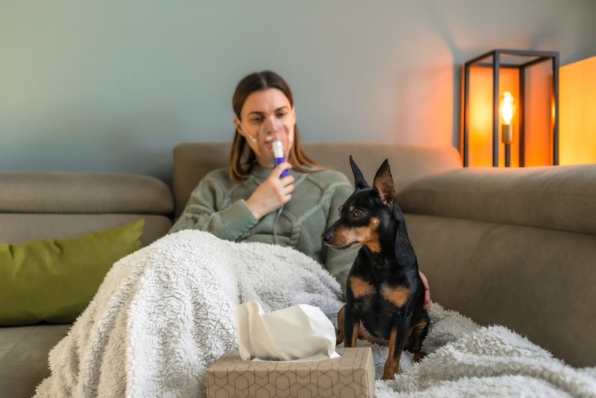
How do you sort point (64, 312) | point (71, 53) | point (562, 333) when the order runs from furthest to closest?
point (71, 53)
point (64, 312)
point (562, 333)

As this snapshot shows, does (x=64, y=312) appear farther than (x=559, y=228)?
Yes

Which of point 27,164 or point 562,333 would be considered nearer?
point 562,333

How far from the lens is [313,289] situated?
1385mm

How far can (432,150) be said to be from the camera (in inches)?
82.2

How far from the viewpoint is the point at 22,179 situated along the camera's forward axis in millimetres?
1841

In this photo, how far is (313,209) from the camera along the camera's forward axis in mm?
1714

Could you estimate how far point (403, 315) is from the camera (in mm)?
1065

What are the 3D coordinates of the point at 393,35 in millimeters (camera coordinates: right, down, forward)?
(400, -683, 2328)

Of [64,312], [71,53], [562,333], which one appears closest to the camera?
[562,333]

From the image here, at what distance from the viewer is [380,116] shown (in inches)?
91.9

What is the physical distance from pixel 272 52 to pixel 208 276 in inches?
55.3

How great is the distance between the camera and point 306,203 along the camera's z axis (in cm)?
173

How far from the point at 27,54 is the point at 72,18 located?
0.22 metres

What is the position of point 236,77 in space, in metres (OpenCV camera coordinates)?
(-0.24, -0.48, 2.22)

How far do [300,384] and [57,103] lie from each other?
1.74 meters

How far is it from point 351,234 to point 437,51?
156 centimetres

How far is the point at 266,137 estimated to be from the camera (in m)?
1.75

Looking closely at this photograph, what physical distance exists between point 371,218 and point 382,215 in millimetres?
25

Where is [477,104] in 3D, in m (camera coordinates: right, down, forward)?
(0.77, -0.41, 2.40)

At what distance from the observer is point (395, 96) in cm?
234

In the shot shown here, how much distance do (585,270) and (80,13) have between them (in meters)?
1.94
